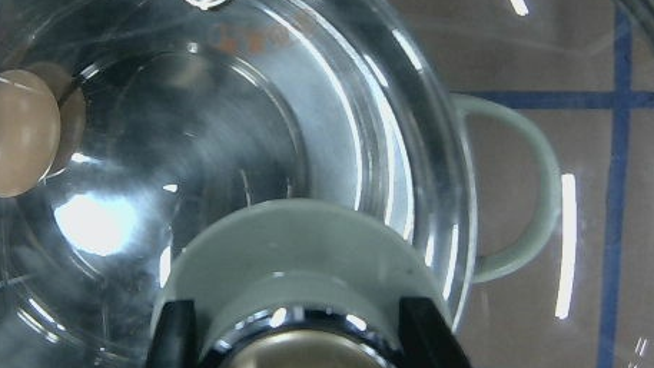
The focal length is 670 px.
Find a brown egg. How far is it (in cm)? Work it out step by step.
Pixel: (12, 125)
Edges: (11, 70), (11, 195)
Size in the image = 195 − 70 = 125 px
Actual size ≈ 4.6 cm
Depth = focal length × actual size ÷ size in the image = 670 × 4.6 ÷ 125 = 24.7 cm
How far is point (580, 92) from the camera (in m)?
0.369
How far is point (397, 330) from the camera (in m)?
0.142
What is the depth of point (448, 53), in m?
0.367
